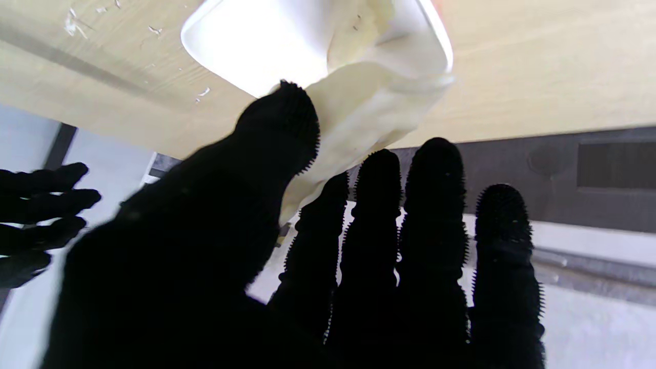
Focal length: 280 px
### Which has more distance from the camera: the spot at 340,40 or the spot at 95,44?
The spot at 95,44 is farther.

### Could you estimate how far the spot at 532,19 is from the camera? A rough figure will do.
About 176 millimetres.

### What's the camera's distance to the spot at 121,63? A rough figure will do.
Its depth is about 320 millimetres.

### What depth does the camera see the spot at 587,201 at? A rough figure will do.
It's about 274 millimetres away.

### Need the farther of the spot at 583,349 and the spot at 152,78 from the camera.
That would be the spot at 152,78.

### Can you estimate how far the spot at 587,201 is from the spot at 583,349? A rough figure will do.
About 136 millimetres.

